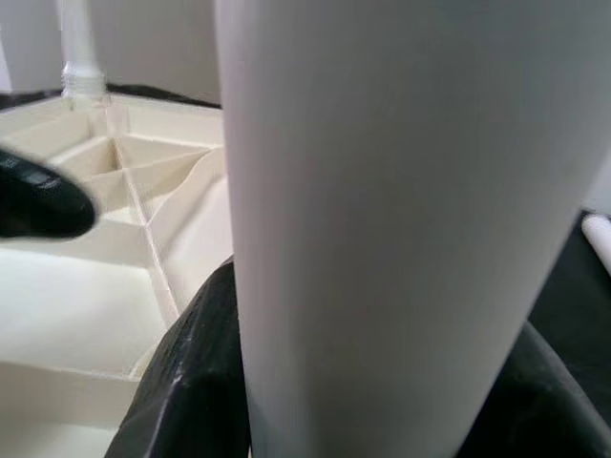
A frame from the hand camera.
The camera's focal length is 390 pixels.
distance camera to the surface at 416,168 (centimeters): 5
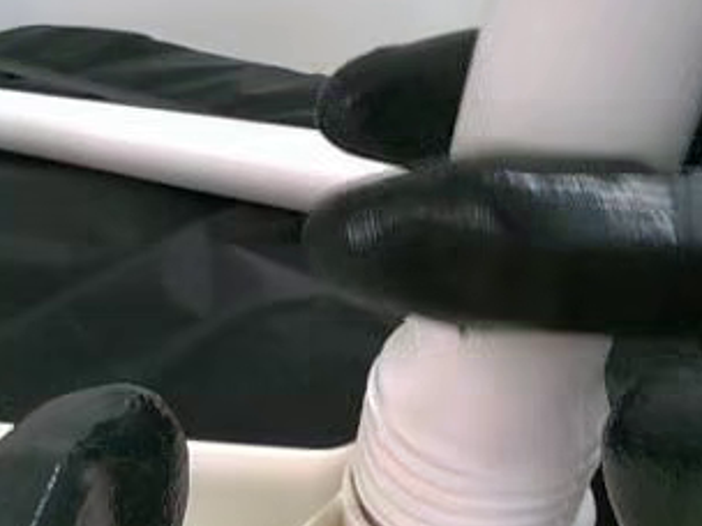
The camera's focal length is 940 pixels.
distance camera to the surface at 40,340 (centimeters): 28
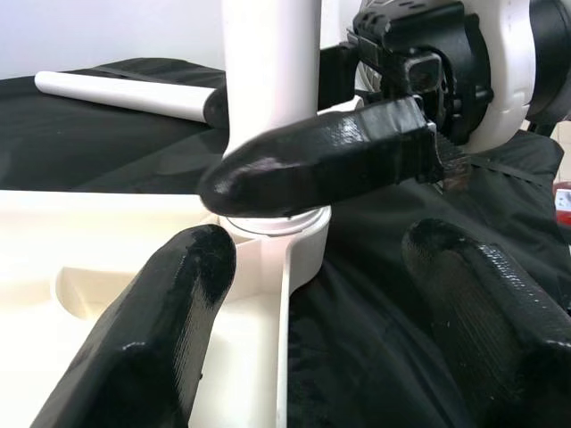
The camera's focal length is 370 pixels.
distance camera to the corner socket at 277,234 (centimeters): 15
